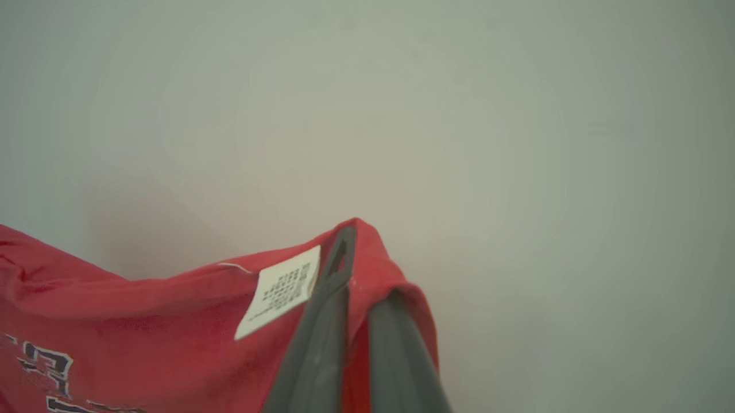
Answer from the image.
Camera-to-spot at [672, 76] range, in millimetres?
~179 millimeters.
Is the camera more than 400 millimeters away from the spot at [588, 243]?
No.
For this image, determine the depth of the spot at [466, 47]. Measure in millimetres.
~205 millimeters.
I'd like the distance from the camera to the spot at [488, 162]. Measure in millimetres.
~210 millimeters.
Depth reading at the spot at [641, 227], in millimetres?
~181 millimeters.
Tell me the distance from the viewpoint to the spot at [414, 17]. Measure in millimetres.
~203 millimeters.
